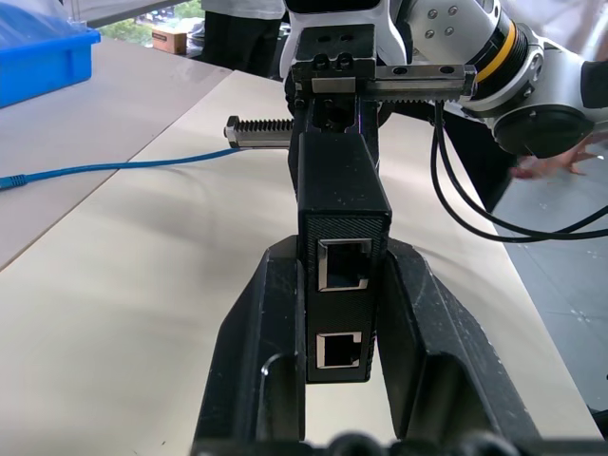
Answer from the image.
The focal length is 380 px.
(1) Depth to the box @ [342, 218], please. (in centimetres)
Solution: 7.6
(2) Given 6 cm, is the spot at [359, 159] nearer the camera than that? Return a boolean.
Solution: false
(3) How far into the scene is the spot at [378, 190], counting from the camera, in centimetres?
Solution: 8.3
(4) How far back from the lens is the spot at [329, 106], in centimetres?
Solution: 15.4
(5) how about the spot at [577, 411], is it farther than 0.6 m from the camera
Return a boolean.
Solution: false
